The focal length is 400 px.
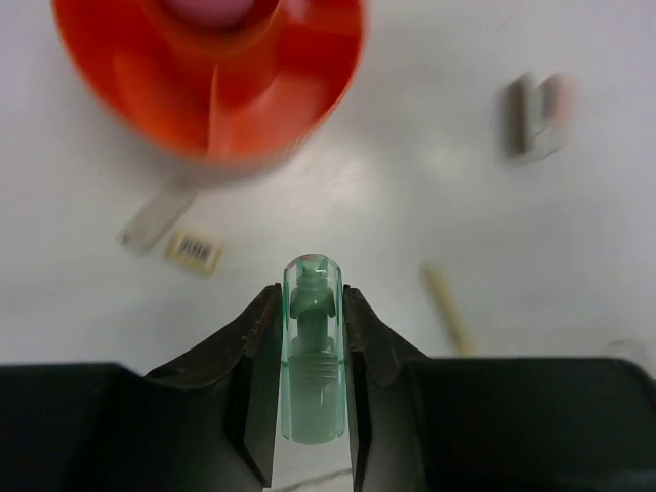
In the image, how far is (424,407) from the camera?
0.037 m

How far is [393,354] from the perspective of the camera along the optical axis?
0.276 ft

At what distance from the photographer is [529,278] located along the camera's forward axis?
331mm

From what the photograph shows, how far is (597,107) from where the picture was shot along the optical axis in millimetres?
332

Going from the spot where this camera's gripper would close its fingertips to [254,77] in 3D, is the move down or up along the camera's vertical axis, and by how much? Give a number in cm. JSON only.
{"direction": "up", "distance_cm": 11.3}

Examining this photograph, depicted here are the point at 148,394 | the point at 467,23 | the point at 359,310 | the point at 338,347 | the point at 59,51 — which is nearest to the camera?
the point at 148,394

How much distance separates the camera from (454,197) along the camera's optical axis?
0.314 m

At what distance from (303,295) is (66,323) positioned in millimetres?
221

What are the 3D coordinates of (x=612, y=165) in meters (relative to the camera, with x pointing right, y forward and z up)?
(0.239, 0.338, 0.069)

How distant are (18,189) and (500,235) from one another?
0.348 metres

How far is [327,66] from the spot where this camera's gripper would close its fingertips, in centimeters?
14.8

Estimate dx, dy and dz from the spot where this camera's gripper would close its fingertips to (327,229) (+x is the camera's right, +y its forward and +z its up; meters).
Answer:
(0.004, 0.149, 0.031)

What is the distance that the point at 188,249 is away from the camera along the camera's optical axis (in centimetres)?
27.2

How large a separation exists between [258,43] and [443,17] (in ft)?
0.611

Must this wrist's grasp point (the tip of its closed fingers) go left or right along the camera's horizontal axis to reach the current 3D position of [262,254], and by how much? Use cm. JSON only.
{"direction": "left", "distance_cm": 4.3}

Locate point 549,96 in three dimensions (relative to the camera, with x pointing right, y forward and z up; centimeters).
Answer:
(16.5, 30.0, 11.3)

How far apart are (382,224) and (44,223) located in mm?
233

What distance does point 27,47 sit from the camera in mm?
255

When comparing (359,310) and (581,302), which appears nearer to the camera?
(359,310)

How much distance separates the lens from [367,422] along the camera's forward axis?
0.058 meters

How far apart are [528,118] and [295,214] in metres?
0.190

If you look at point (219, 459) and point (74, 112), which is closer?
point (219, 459)

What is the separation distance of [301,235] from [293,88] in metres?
0.101

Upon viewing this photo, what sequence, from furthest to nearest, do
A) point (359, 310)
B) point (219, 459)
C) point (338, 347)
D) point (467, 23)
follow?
point (467, 23)
point (338, 347)
point (359, 310)
point (219, 459)

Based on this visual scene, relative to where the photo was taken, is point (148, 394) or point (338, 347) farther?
point (338, 347)

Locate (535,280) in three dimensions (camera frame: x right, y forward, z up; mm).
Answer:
(170, 332, -28)

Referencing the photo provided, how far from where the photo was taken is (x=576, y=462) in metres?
0.029
